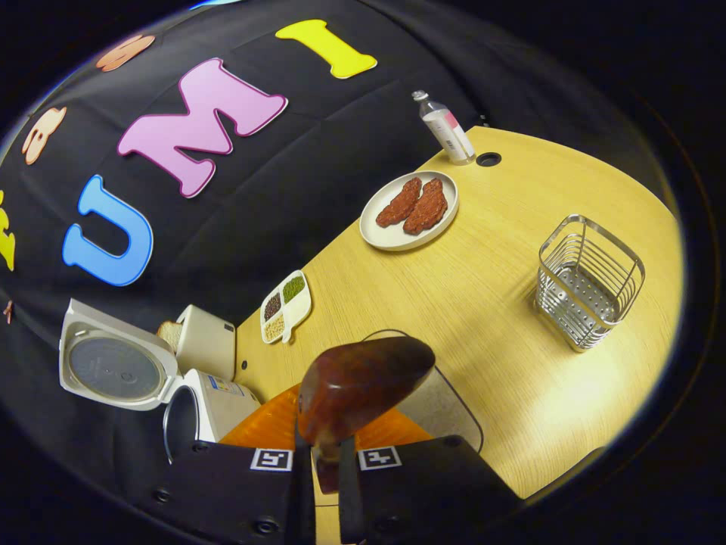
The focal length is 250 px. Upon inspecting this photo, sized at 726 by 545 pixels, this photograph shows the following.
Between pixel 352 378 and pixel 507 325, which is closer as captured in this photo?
pixel 352 378

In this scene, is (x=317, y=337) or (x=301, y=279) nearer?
(x=317, y=337)

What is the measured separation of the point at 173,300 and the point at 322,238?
1.624 feet

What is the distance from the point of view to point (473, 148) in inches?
15.82

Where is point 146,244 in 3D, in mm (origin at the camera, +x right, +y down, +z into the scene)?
(-553, -91, 440)

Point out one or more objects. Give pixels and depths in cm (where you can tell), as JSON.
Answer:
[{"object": "wooden table", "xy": [517, 363], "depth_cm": 20.9}, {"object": "small bottle", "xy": [445, 129], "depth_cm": 35.9}, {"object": "white box-shaped appliance", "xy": [205, 341], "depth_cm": 45.9}, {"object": "wire chopstick holder", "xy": [589, 281]}, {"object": "cooker", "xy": [200, 405], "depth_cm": 22.2}]

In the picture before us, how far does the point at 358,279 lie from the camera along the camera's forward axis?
1.458 feet

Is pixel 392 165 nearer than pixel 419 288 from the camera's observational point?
No

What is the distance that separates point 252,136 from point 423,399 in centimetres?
64.9

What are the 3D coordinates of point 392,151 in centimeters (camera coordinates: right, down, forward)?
(9.6, -37.7, 59.7)

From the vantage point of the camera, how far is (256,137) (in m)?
0.447

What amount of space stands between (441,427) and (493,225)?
1.037ft

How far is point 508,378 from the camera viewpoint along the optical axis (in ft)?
0.675

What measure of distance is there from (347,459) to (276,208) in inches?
23.84

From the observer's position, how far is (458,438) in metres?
0.069

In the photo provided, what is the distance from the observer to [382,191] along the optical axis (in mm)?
514

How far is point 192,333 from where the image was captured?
439 millimetres

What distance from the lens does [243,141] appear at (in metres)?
0.441
